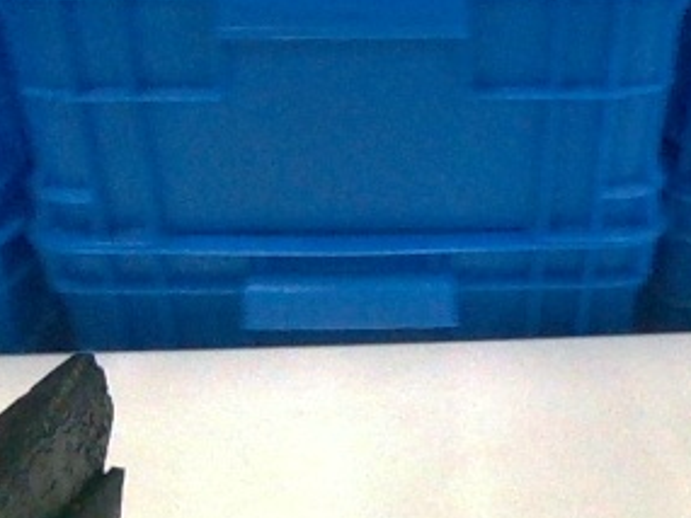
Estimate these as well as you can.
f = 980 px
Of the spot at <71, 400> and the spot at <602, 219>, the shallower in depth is the spot at <71, 400>.
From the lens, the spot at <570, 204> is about 461 mm away.
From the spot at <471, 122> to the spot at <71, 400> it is 357 mm.
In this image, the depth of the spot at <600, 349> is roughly 479 mm.
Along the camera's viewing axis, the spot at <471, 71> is 419 mm out.
